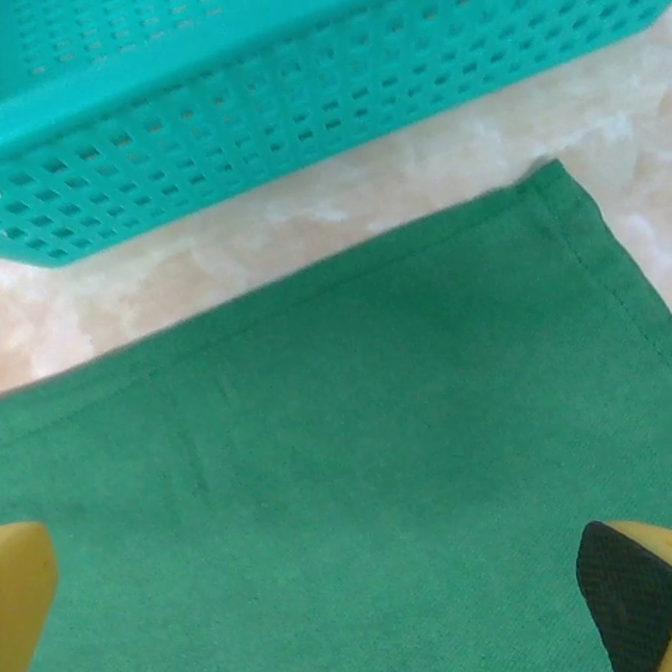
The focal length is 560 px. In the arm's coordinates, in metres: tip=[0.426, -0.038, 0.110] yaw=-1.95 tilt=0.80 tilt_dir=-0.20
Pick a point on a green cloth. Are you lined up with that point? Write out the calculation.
Green cloth: at (347, 471)
Going straight down, the gripper lands at: (376, 540)
Gap right in the picture ≈ -0.009 m
Gap up in the picture ≈ 0.023 m
Picture right, in the arm's axes = (cos(yaw), sin(yaw)) = (cos(-1.95), sin(-1.95)) = (-0.370, -0.929)
Picture up, in the arm's axes = (-sin(yaw), cos(yaw)) = (0.929, -0.370)
Move = gap right · picture right + gap up · picture up = -0.009 · (-0.370, -0.929) + 0.023 · (0.929, -0.370) = (0.025, 0.000) m
New position = tip + move = (0.426, -0.038) + (0.025, 0.000) = (0.451, -0.038) m
Distance to move = √(0.025² + 0.000²) = 0.025 m
Lined up (within 0.02 m)? 0.025 ≥ 0.02, so no
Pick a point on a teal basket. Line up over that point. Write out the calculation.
Teal basket: at (47, 128)
Going straight down, the gripper lands at: (376, 540)
Gap right in the picture ≈ -0.063 m
Gap up in the picture ≈ 0.091 m
Picture right, in the arm's axes = (cos(yaw), sin(yaw)) = (cos(-1.95), sin(-1.95)) = (-0.370, -0.929)
Picture up, in the arm's axes = (-sin(yaw), cos(yaw)) = (0.929, -0.370)
Move = gap right · picture right + gap up · picture up = -0.063 · (-0.370, -0.929) + 0.091 · (0.929, -0.370) = (0.108, 0.025) m
New position = tip + move = (0.426, -0.038) + (0.108, 0.025) = (0.534, -0.013) m
Distance to move = √(0.108² + 0.025²) = 0.111 m
Lined up to begin with (within 0.02 m)? 0.111 ≥ 0.02, so no
